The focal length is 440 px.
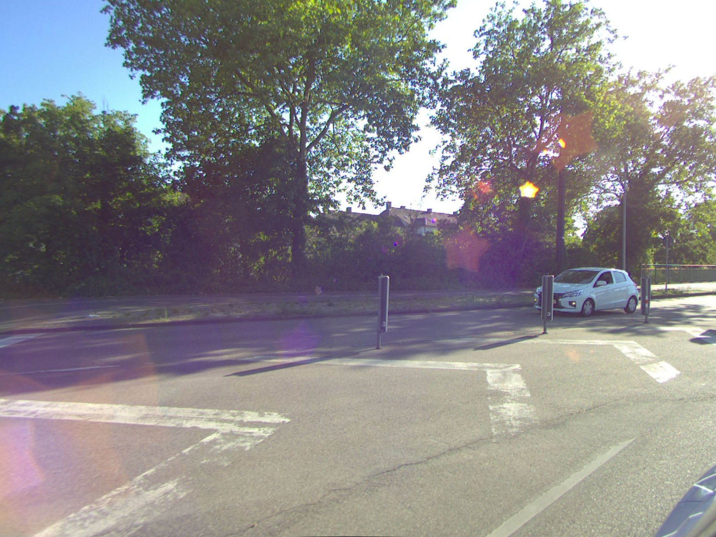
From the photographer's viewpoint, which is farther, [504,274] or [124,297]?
[504,274]

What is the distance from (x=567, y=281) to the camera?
14.2 m

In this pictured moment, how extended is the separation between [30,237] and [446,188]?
19141 mm

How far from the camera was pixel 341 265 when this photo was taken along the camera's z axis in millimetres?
21069

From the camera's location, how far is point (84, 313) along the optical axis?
1180 centimetres

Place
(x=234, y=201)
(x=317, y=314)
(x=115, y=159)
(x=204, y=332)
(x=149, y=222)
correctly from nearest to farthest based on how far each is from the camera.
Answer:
(x=204, y=332)
(x=317, y=314)
(x=234, y=201)
(x=115, y=159)
(x=149, y=222)

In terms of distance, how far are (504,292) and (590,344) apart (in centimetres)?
1184

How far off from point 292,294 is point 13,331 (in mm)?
9246

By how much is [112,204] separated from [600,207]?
108 feet

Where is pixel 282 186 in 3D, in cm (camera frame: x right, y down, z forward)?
(-299, -310, 1740)

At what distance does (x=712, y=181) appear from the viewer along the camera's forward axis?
2841 cm

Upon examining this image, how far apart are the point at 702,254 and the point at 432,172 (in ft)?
123

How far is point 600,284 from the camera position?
13.9 m

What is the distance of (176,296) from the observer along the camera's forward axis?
1573 centimetres

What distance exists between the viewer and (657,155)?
30.9 meters

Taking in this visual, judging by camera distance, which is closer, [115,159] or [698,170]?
[115,159]

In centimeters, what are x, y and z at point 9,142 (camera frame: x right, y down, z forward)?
(-1393, -484, 1745)

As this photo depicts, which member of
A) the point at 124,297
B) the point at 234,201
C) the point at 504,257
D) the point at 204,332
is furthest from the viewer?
the point at 504,257

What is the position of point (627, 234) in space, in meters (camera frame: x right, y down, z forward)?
(18.76, -2.30, 31.23)

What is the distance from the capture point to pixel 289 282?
19366 millimetres

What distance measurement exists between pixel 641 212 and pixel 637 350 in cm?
2726

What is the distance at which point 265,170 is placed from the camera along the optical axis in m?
17.8

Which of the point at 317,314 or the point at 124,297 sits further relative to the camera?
the point at 124,297
